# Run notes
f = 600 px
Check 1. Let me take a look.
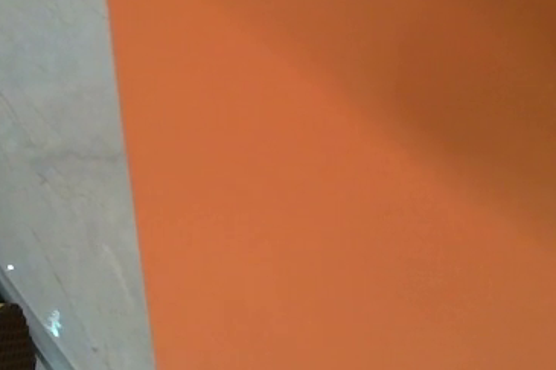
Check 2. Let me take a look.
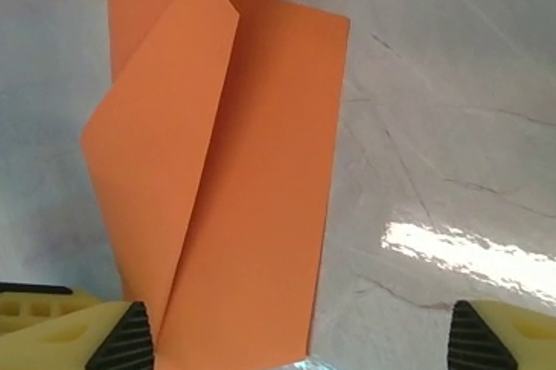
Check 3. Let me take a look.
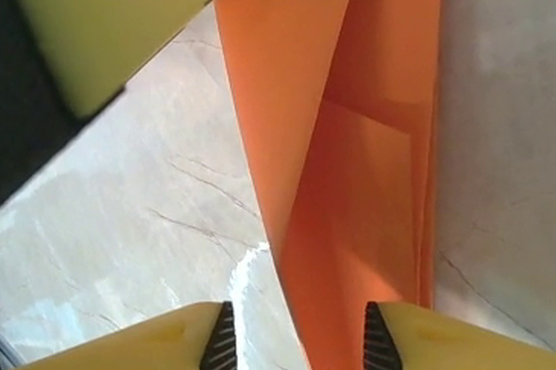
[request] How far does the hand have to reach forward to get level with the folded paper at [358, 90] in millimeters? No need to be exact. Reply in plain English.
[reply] Around 21 millimetres to go.
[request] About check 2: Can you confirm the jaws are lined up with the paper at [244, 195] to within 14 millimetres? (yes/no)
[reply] no
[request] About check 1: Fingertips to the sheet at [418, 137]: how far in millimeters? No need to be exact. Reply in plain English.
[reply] 45 millimetres from the fingertips.
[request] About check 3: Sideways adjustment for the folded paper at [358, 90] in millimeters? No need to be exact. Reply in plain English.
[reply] Roughly 10 millimetres right for the folded paper at [358, 90].
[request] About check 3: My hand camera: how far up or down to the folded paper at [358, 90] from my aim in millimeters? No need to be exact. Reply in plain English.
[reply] Estimate: 31 millimetres up.
